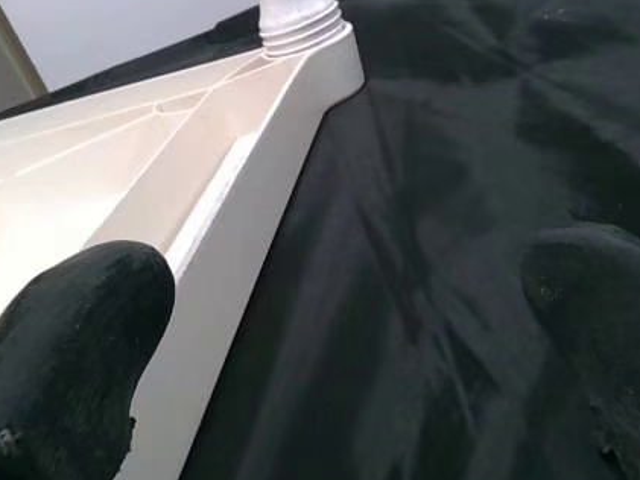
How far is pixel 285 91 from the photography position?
0.946 ft

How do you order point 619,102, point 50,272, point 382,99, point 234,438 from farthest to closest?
point 382,99, point 619,102, point 234,438, point 50,272

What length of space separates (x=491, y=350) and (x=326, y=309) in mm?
59

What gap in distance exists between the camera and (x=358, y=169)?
0.282 meters

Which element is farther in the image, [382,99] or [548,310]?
[382,99]

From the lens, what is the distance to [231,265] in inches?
8.34

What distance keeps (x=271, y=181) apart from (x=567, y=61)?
165 mm

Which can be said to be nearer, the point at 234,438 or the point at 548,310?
the point at 548,310

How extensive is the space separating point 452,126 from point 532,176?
0.069m

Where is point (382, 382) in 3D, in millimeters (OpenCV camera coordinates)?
(17, 39, 173)

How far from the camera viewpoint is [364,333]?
192mm

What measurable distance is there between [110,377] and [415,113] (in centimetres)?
26.7

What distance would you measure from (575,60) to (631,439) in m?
0.270

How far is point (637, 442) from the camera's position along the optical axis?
7.6cm

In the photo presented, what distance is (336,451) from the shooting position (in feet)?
0.522

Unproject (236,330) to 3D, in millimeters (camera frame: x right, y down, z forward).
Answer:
(-28, 30, 207)

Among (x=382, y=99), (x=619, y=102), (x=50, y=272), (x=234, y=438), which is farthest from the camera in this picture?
(x=382, y=99)

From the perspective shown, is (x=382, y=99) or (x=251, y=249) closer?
(x=251, y=249)

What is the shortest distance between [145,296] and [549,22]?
32.7cm

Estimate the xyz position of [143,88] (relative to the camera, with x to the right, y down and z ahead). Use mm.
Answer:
(-109, -93, 370)

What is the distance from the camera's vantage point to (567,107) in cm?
26.3

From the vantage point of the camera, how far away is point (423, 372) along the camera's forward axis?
170 mm

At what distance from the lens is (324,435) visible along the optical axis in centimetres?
16.5
